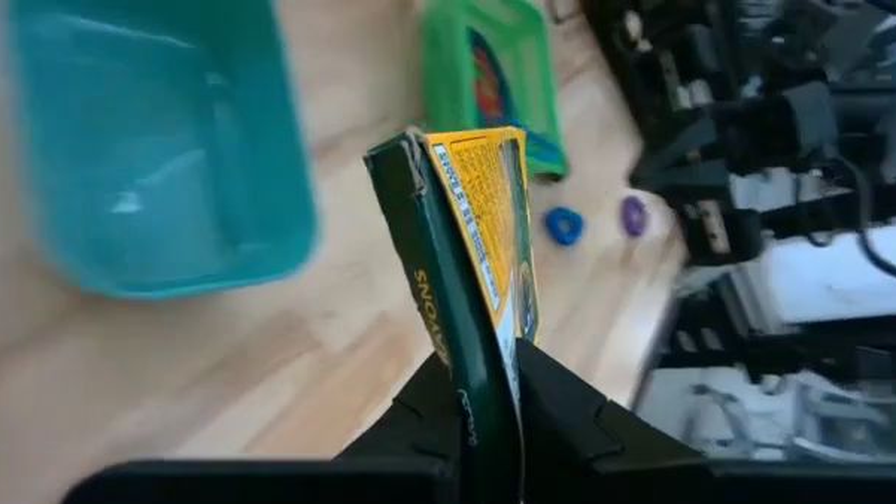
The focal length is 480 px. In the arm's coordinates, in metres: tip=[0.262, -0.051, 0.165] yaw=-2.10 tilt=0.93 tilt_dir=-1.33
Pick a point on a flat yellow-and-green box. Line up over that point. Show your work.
Flat yellow-and-green box: pixel (474, 224)
Where the gripper would land: (212, 376)
Offset right in the picture ≈ -0.029 m, after correcting for the viewing angle (in raw pixels, the point is right of the landing spot)
Offset up in the picture ≈ 0.019 m
Picture right, in the arm's axes = (cos(yaw), sin(yaw)) = (cos(-2.10), sin(-2.10)) = (-0.505, -0.863)
Picture up, in the arm's axes = (-sin(yaw), cos(yaw)) = (0.863, -0.505)
Move = offset right · picture right + offset up · picture up = -0.029 · (-0.505, -0.863) + 0.019 · (0.863, -0.505) = (0.031, 0.015) m
Goal = tip + move = (0.262, -0.051) + (0.031, 0.015) = (0.293, -0.036) m
Distance to move = √(0.031² + 0.015²) = 0.034 m
Lined up before the move (within 0.02 m)? 0.034 ≥ 0.02, so no
